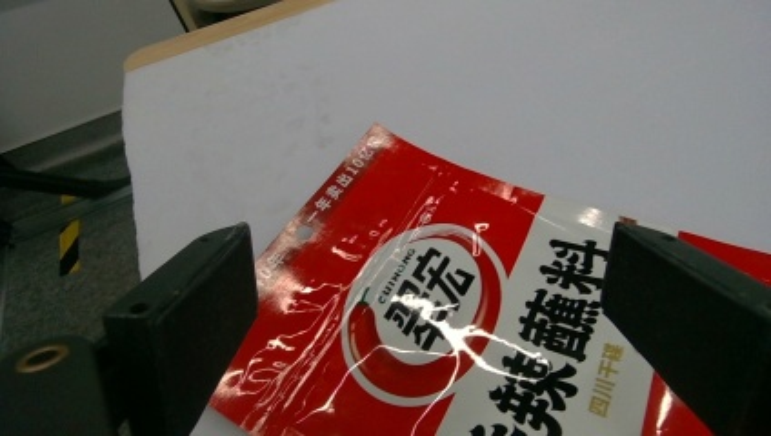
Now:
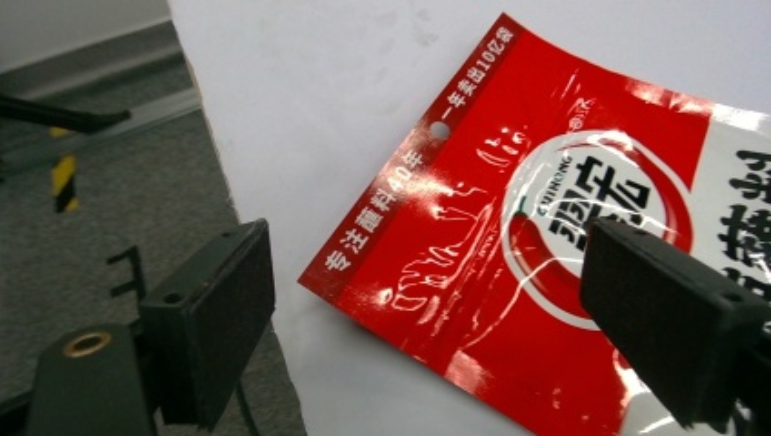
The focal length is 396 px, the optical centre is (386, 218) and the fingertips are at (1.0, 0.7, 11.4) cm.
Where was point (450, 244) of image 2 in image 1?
[295, 334]
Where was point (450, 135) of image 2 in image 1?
[311, 236]
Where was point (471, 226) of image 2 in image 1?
[317, 316]
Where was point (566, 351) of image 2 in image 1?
[378, 427]
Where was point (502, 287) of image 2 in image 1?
[334, 371]
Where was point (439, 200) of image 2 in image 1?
[292, 295]
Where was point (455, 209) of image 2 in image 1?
[305, 302]
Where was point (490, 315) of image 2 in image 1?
[319, 396]
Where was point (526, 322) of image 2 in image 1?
[349, 402]
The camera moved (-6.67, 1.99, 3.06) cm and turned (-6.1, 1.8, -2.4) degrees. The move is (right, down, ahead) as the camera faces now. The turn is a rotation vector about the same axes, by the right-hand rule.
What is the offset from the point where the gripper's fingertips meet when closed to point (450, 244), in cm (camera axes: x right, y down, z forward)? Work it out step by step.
Same point in image 1: (295, 334)
Lens distortion: small
Corrected for the turn = (295, 334) rotated by (6.1, -1.8, 2.4) degrees = (280, 286)
Shift in x = 280 - 450 = -170 px
Pixels from centre = 280 - 386 = -106 px
Depth = (focal length · move right - pixels from centre · move ahead) / shift = (396 · (-6.67) - (-106) · 3.06) / (-170) = (-2641.32 - (-324.36)) / (-170) = -2316.96 / (-170) = 13.6 cm
Right of the camera = (x - centre x) · depth / focal length = (450 - 386) · 13.6 / 396 = 2.2 cm
Down from the camera = (y - centre y) · depth / focal length = (244 - 218) · 13.6 / 396 = 0.9 cm
Offset = (right, down, depth) - fingertips = (2.2, 0.9, 13.6) - (1.0, 0.7, 11.4) = (1.2, 0.2, 2.2) cm
Between the fingers? no
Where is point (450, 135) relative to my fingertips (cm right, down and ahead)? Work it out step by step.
Same point in image 1: (311, 236)
Lens distortion: small
Corrected for the turn = (311, 236) rotated by (6.1, -1.8, 2.4) degrees = (298, 190)
Shift in x = 298 - 450 = -152 px
Pixels from centre = 298 - 386 = -88 px
Depth = (focal length · move right - pixels from centre · move ahead) / shift = (396 · (-6.67) - (-88) · 3.06) / (-152) = (-2641.32 - (-269.28)) / (-152) = -2372.04 / (-152) = 15.6 cm
Right of the camera = (x - centre x) · depth / focal length = (450 - 386) · 15.6 / 396 = 2.5 cm
Down from the camera = (y - centre y) · depth / focal length = (135 - 218) · 15.6 / 396 = -3.3 cm
Offset = (right, down, depth) - fingertips = (2.5, -3.3, 15.6) - (1.0, 0.7, 11.4) = (1.5, -4.0, 4.2) cm
Between the fingers? no
